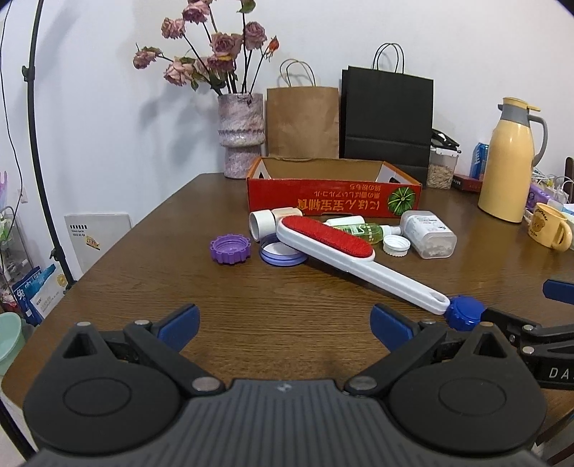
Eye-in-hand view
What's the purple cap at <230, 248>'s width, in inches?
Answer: 2.1 inches
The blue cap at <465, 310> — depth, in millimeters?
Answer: 232 millimeters
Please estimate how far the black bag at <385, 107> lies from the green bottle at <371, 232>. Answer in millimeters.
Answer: 449 millimeters
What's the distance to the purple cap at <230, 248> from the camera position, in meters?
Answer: 0.348 meters
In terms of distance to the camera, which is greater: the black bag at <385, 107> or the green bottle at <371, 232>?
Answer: the black bag
